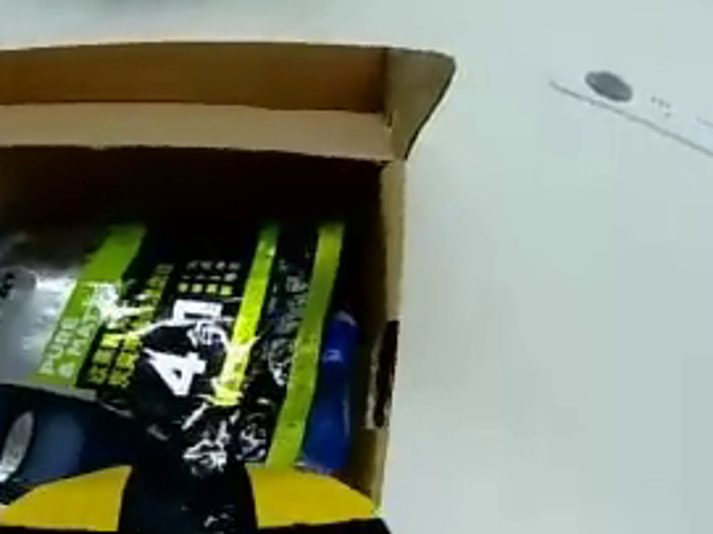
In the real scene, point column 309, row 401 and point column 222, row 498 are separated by 0.037 m, point to point.
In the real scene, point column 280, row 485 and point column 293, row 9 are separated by 0.434 m, point to point.
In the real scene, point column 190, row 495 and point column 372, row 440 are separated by 0.050 m, point to point.
